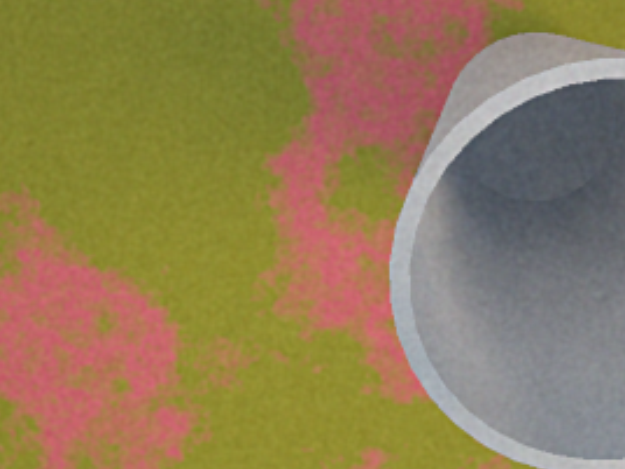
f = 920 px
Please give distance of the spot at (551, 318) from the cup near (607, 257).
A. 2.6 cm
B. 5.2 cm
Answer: A. 2.6 cm
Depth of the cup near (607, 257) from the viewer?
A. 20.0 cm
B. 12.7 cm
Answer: A. 20.0 cm
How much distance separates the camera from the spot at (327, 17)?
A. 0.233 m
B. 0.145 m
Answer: A. 0.233 m
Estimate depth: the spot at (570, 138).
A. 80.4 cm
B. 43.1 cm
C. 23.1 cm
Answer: C. 23.1 cm
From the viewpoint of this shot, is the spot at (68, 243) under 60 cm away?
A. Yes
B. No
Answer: A. Yes
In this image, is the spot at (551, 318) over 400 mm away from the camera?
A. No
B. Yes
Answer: A. No
